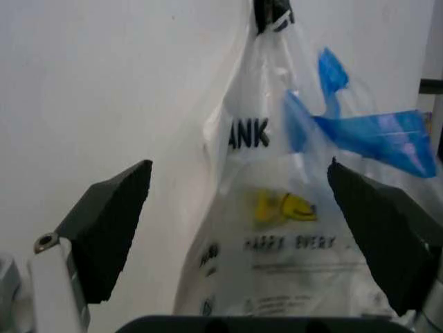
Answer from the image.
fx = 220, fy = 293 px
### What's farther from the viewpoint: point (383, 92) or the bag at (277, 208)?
point (383, 92)

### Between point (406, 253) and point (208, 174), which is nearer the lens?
point (406, 253)

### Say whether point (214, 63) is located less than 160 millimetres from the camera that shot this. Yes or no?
no

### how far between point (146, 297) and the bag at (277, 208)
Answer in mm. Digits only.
214

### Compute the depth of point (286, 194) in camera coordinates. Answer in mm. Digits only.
351

